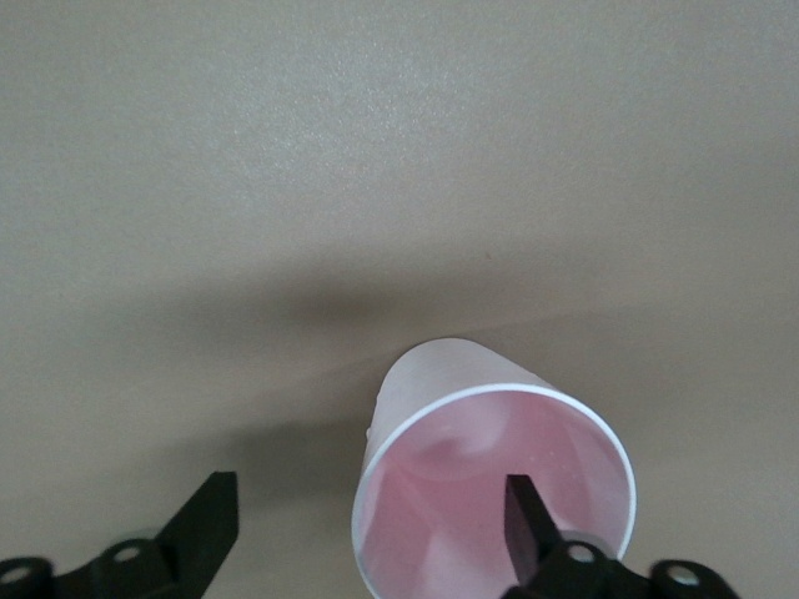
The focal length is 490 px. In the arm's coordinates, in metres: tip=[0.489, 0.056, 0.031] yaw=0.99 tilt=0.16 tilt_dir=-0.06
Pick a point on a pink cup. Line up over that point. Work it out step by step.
Pink cup: at (465, 418)
Spot straight below the gripper: (373, 487)
Gap right in the picture: about 0.039 m
Gap up in the picture: about 0.005 m
Picture right, in the arm's axes = (cos(yaw), sin(yaw)) = (cos(0.99), sin(0.99)) = (0.549, 0.836)
Picture up, in the arm's axes = (-sin(yaw), cos(yaw)) = (-0.836, 0.549)
Move = gap right * picture right + gap up * picture up = 0.039 * (0.549, 0.836) + 0.005 * (-0.836, 0.549) = (0.017, 0.035) m
New position = tip + move = (0.489, 0.056) + (0.017, 0.035) = (0.506, 0.091) m
Distance to move = sqrt(0.017^2 + 0.035^2) = 0.039 m
Lined up before the move (within 0.02 m)? 0.039 >= 0.02, so no
